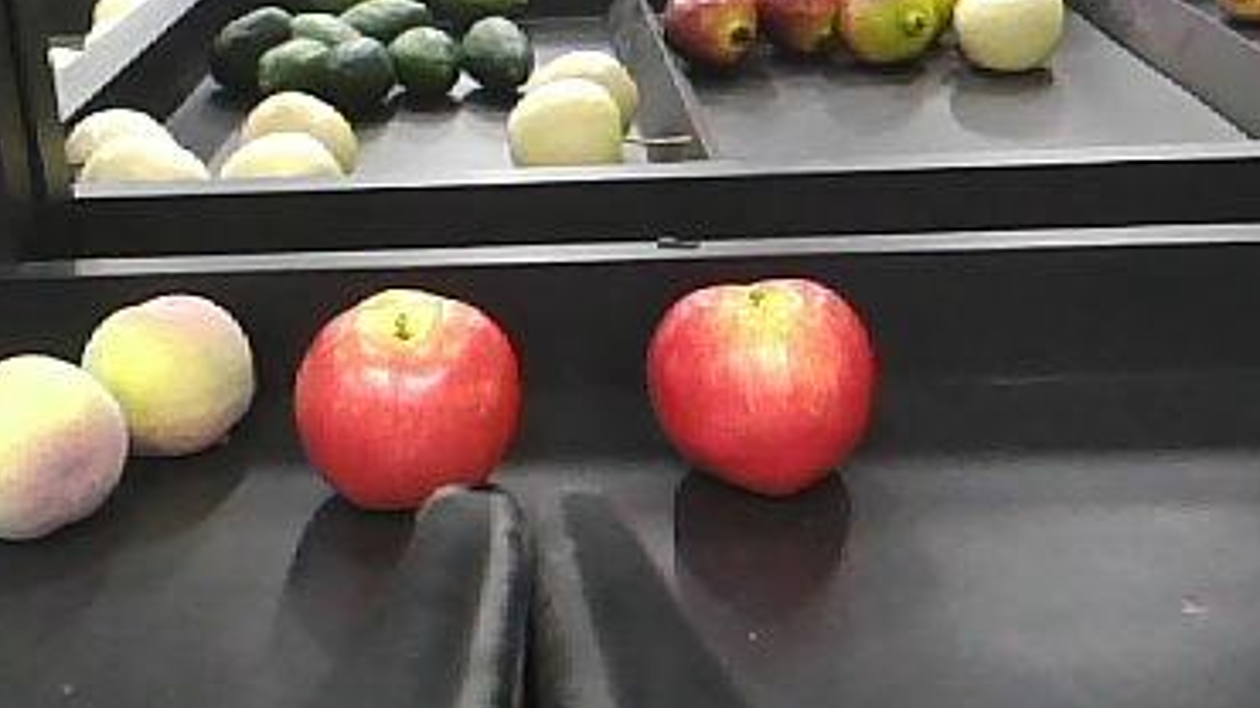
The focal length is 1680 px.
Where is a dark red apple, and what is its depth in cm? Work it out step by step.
Position in the image: (757, 365)
Edges: (652, 388), (873, 388)
Size in pixels = 873 - 652 = 221 px
Real size ~ 9.4 cm
Distance = focal length * real size / size in pixels = 1680 * 9.4 / 221 = 71.5 cm
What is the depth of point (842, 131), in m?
1.212
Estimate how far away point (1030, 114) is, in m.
1.239
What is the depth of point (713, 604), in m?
0.654
